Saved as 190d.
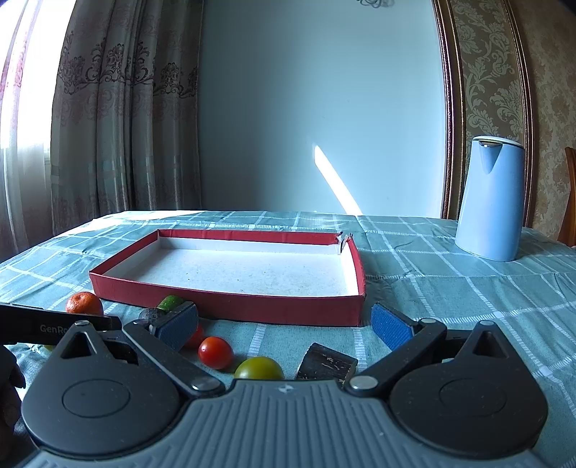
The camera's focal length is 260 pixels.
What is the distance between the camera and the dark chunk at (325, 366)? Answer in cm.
Roughly 16.2 cm
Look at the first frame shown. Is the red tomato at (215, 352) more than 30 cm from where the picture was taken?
No
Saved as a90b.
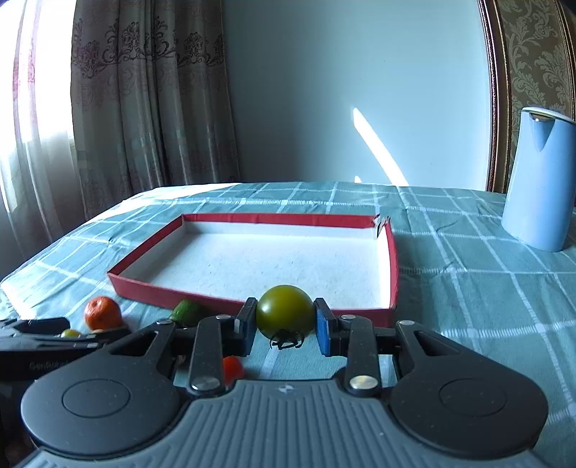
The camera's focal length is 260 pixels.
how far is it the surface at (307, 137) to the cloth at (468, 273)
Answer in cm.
Roughly 105.5 cm
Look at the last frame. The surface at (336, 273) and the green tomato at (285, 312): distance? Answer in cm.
Roughly 19.9 cm
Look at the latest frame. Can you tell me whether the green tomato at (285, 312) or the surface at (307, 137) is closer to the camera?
The green tomato at (285, 312)
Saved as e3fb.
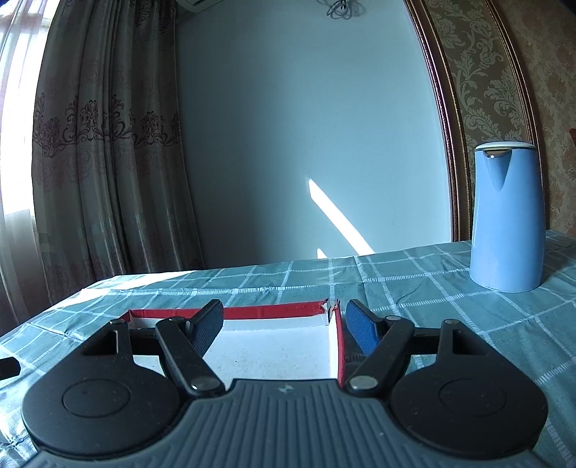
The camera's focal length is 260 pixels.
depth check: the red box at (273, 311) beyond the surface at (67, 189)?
No
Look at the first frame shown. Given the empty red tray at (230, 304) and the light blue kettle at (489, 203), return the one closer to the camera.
The empty red tray
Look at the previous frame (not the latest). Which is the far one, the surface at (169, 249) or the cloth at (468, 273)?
The surface at (169, 249)
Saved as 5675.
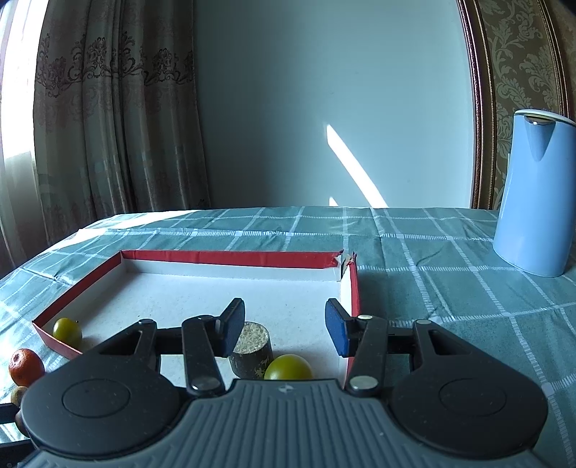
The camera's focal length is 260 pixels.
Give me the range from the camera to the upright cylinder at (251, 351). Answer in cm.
Roughly 17.5 cm
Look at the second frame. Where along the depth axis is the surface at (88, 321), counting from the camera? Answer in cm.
Roughly 21.8 cm
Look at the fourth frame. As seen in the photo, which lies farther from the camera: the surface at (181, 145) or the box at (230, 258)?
The surface at (181, 145)
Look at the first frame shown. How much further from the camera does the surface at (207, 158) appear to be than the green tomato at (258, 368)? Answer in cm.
Roughly 121.6 cm
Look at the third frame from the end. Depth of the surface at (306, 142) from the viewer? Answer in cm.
Roughly 120.4 cm
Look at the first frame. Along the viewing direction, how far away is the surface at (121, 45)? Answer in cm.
Roughly 71.9 cm
